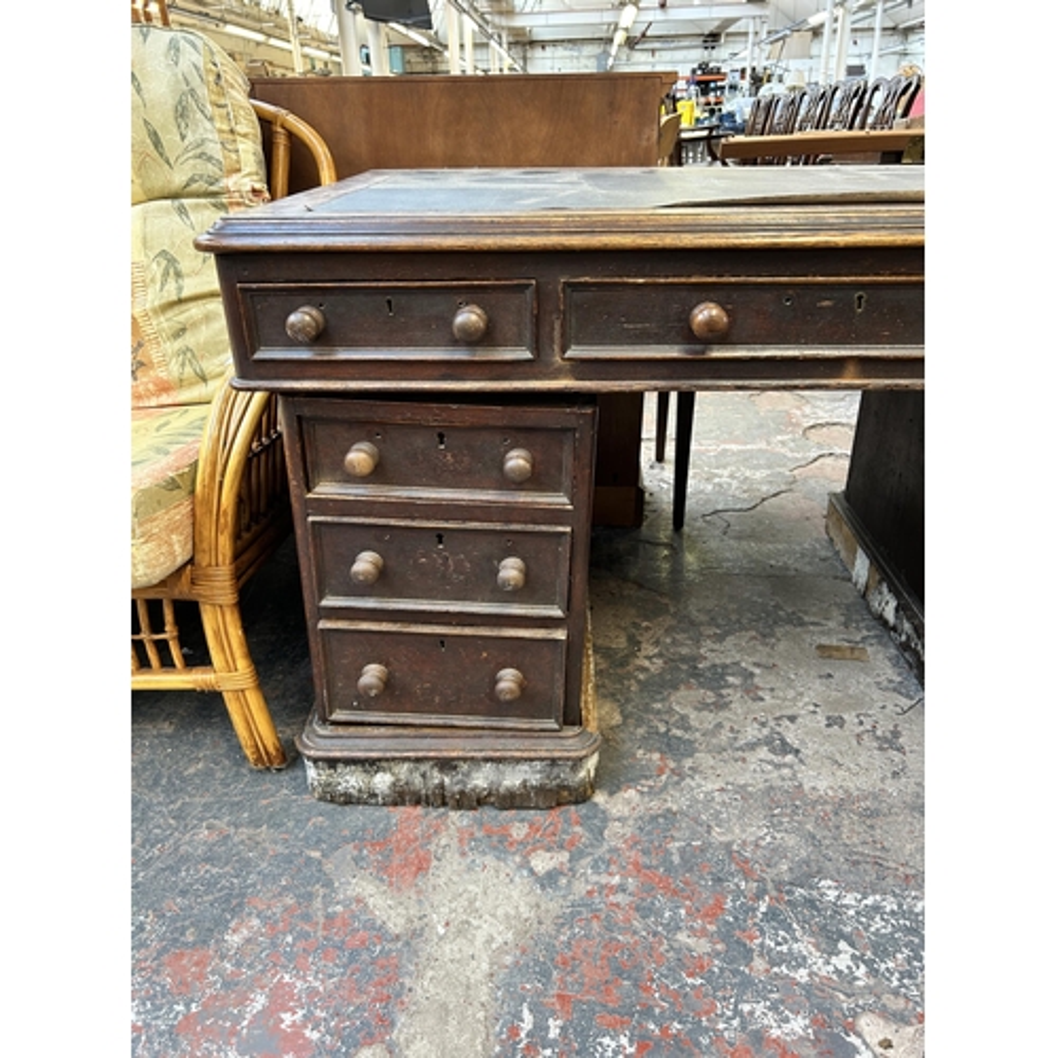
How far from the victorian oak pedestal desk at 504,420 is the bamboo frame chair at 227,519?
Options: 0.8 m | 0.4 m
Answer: 0.4 m
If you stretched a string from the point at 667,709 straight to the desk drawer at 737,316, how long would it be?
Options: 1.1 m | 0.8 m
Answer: 0.8 m
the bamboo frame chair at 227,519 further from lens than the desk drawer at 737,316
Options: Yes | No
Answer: Yes
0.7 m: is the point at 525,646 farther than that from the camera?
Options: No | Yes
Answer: Yes
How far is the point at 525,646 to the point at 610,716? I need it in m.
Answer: 0.4 m
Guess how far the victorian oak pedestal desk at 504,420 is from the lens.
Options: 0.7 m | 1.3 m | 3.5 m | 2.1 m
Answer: 1.3 m
